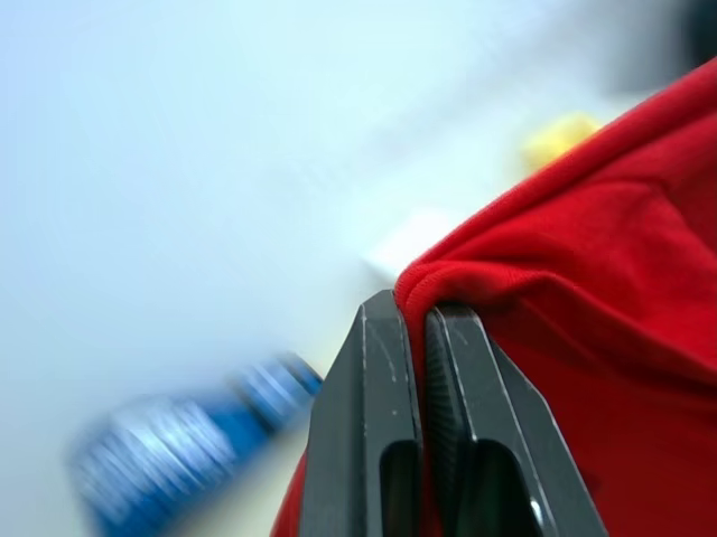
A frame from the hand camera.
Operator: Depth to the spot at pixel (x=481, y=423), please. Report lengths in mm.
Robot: 61 mm.
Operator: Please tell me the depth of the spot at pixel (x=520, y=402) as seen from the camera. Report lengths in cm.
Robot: 6.5 cm.
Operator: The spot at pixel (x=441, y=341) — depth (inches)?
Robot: 2.8 in.
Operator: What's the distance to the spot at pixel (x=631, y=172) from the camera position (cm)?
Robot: 9.1 cm.
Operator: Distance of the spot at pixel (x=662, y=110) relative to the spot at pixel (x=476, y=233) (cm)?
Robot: 4.9 cm.
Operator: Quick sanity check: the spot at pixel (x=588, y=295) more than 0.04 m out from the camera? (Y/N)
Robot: Y.
